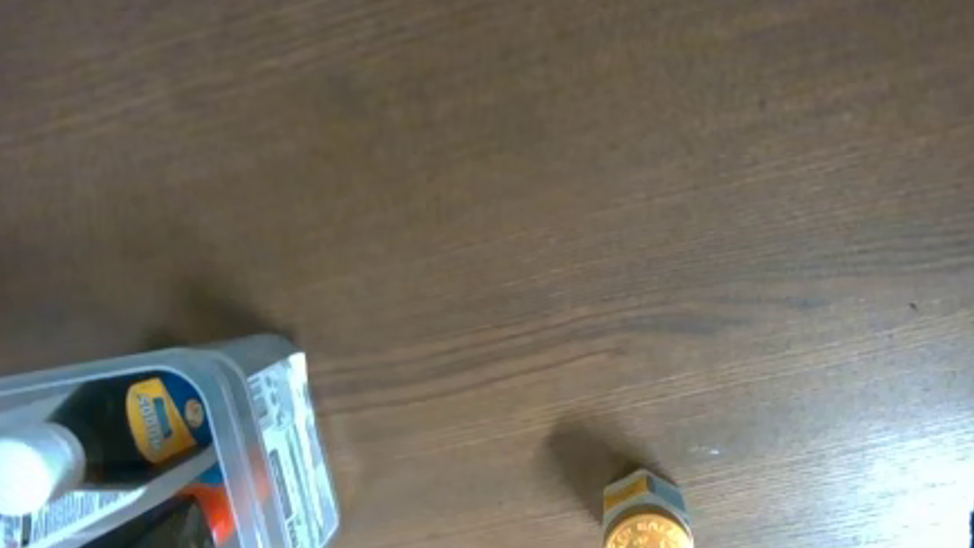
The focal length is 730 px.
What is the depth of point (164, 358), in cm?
27.6
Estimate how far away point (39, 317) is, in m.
0.37
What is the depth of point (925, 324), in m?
0.35
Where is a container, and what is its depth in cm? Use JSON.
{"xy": [247, 371], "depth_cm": 29.9}
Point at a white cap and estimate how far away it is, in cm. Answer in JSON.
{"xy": [28, 470], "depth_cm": 25.6}
